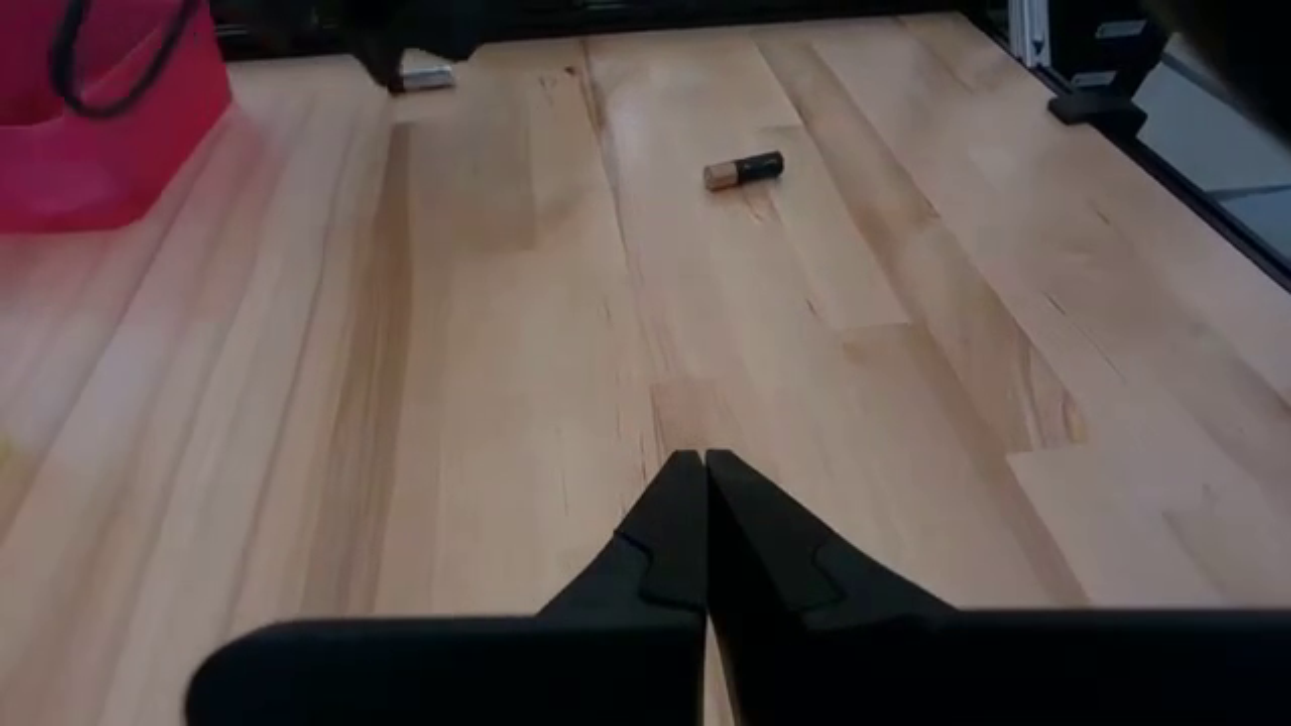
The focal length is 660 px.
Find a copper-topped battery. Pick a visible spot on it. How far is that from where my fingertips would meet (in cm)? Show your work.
Where the fingertips would meet: pixel (710, 483), depth ~ 11.0 cm
Copper-topped battery: pixel (747, 170), depth ~ 39.1 cm
Forward = object depth - fingertip depth = 39.1 - 11.0 = 28.1 cm
Right of the fingertips ~ 4.8 cm
Down from the fingertips ~ -13.8 cm
Total distance = sqrt(forward**2 + right**2 + down**2) = sqrt(28.1**2 + 4.8**2 + (-13.8)**2) = 31.7 cm
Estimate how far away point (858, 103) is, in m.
0.462
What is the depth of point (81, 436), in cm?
27.7
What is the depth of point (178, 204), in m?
0.385
